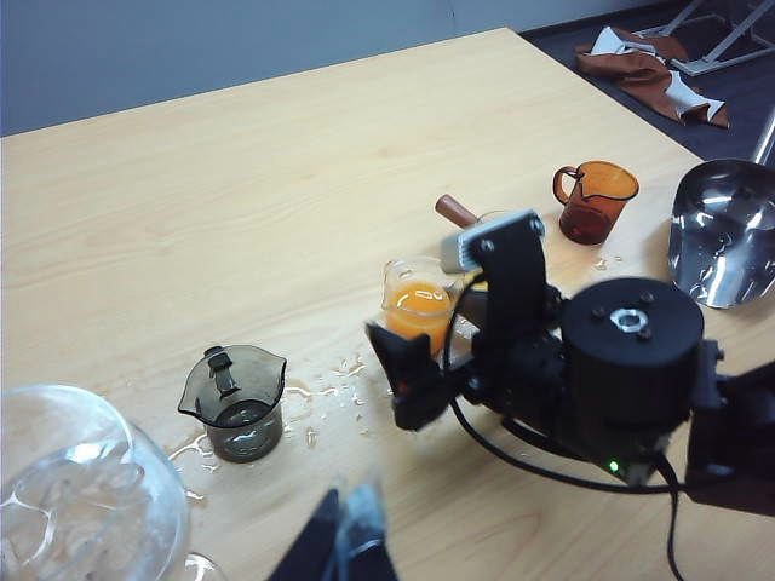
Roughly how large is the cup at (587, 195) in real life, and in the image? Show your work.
Actual size: about 7.7 cm
Edge pixels: (563, 231), (610, 163)
Size in pixels = sqrt((610 - 563)^2 + (231 - 163)^2) = 83 px
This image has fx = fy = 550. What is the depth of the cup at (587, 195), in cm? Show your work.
Distance = focal length * actual size / size in pixels = 550 * 7.7 / 83 = 51.0 cm
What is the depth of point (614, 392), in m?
0.252
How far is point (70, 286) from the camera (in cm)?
45.3
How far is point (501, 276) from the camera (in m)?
0.323
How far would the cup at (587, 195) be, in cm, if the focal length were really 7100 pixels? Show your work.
Distance = focal length * actual size / size in pixels = 7100 * 7.7 / 83 = 658.7 cm
